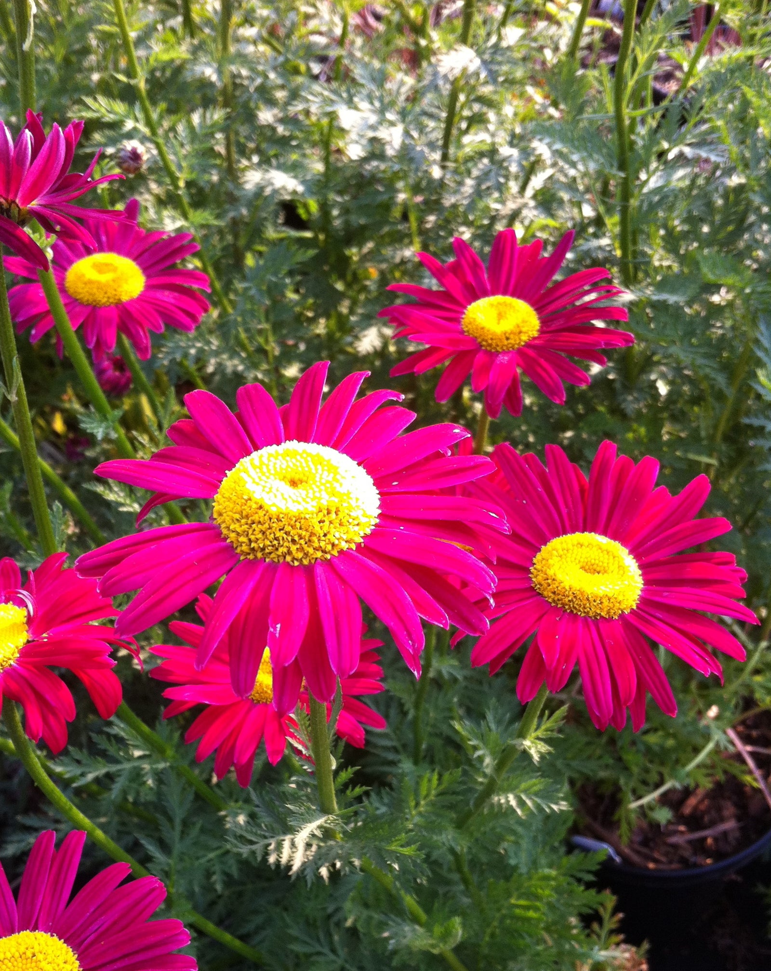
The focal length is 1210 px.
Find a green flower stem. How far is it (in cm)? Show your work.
Location: (81, 361)
Edges: (38, 270), (127, 457)
Span in the image = sqrt((127 - 38)^2 + (457 - 270)^2) = 207 px
Physical span ≈ 3.9 cm
Distance from the camera = focal length * physical span / span in the image = 1210 * 3.9 / 207 = 22.8 cm
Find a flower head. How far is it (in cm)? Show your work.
Location: (305, 528)
Edges: (78, 560), (503, 523)
Span in the image = sqrt((503 - 78)^2 + (560 - 523)^2) = 427 px
Physical span ≈ 6.3 cm
Distance from the camera = focal length * physical span / span in the image = 1210 * 6.3 / 427 = 17.9 cm
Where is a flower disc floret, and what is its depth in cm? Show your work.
Location: (295, 503)
Edges: (214, 509), (378, 499)
Span in the image = sqrt((378 - 214)^2 + (509 - 499)^2) = 164 px
Physical span ≈ 2.4 cm
Distance from the camera = focal length * physical span / span in the image = 1210 * 2.4 / 164 = 17.7 cm
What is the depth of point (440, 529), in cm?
18.0
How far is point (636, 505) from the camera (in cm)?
22.1
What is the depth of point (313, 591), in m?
0.17
